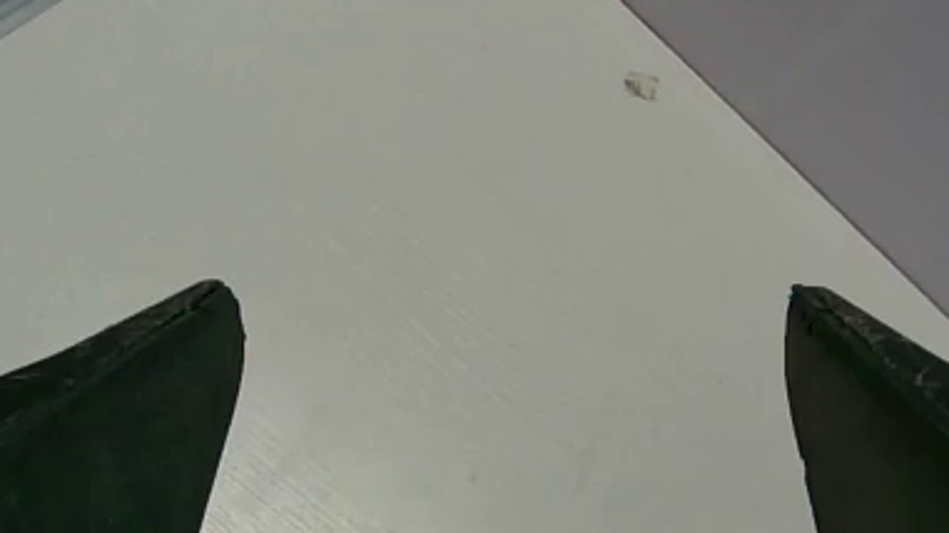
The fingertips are 34.3 cm off the table.
